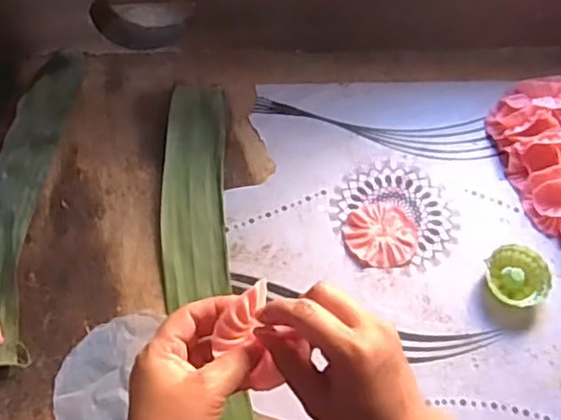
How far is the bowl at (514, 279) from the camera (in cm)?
62.0
